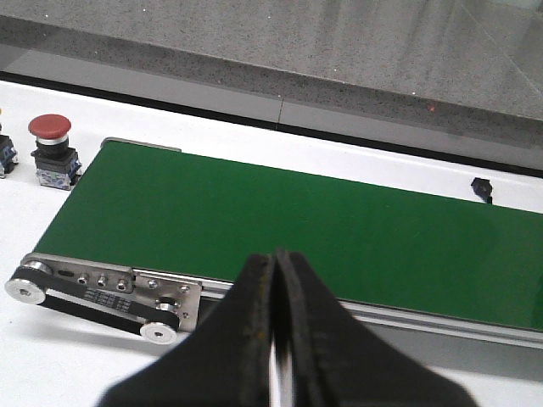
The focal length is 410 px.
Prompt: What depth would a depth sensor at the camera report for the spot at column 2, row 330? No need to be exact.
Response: About 13 inches.

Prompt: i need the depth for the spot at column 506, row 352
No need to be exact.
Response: About 15 inches.

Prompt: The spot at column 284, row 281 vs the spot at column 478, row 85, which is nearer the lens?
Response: The spot at column 284, row 281.

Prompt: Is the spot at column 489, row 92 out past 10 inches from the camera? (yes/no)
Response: Yes.

